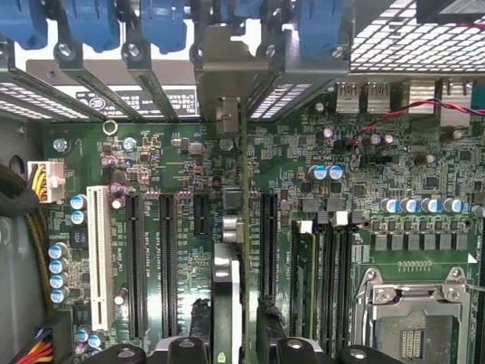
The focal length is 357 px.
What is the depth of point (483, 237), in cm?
22.6
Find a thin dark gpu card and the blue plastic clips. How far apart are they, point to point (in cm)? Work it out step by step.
Thin dark gpu card: at (228, 332), depth ≈ 14.6 cm
Blue plastic clips: at (160, 12), depth ≈ 9.1 cm
Gap across the image ≈ 10.4 cm
Depth gap = 14.6 − 9.1 = 5.5 cm
Straight-line distance = √(gap across the image² + depth gap²) = √(10.4² + 5.5²) = 11.8 cm
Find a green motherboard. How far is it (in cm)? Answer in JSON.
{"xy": [363, 165], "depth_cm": 21.9}
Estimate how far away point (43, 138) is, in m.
0.21
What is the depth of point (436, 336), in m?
0.23
